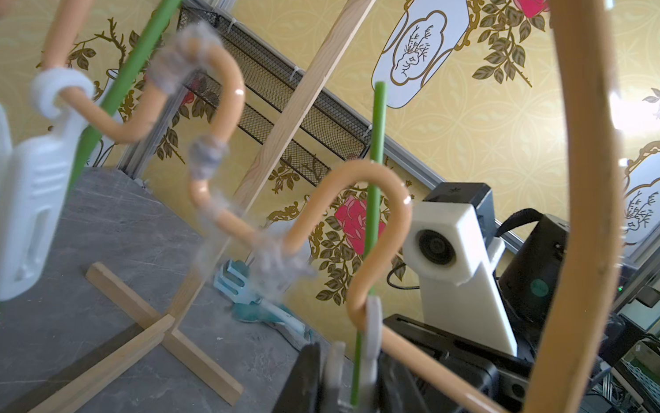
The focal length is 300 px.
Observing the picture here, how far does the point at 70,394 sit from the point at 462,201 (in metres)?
0.380

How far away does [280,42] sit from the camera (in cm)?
67.5

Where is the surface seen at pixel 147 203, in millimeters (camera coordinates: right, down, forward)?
(-396, -8, 668)

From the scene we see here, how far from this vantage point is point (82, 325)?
0.391 metres

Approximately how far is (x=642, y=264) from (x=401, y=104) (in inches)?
22.92

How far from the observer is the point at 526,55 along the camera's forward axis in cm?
58.0

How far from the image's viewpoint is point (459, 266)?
0.436 ft

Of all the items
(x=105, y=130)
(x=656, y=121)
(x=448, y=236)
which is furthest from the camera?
(x=656, y=121)

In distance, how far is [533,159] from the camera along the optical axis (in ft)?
1.984

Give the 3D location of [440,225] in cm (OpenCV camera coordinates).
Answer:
(5.1, 0.8, 13.4)

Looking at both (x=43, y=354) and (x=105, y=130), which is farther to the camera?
(x=43, y=354)

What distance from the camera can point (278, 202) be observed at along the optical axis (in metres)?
0.727

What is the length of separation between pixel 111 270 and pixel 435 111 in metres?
0.655

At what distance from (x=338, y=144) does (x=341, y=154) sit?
0.021 m

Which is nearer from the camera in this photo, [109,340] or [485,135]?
[109,340]

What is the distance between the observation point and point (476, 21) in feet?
1.935

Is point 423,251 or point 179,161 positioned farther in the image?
point 179,161

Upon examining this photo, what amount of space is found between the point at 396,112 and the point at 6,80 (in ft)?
2.165

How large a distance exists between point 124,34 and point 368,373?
2.335 ft

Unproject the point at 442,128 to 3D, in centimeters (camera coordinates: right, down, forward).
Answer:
(25.0, -16.2, 63.2)

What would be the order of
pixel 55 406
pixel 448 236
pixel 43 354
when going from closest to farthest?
pixel 448 236 → pixel 55 406 → pixel 43 354

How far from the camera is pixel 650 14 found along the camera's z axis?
528 mm

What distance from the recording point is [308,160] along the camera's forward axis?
694mm
